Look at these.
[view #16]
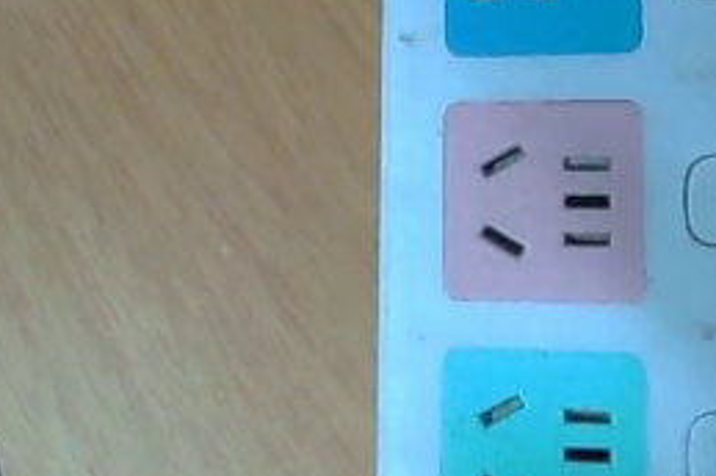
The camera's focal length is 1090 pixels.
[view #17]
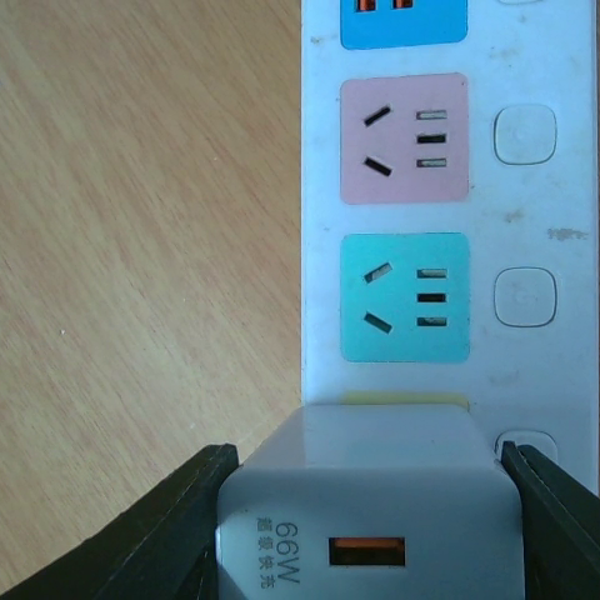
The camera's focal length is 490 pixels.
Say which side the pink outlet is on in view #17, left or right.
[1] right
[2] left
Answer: [1]
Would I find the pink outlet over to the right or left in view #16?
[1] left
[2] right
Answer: [2]
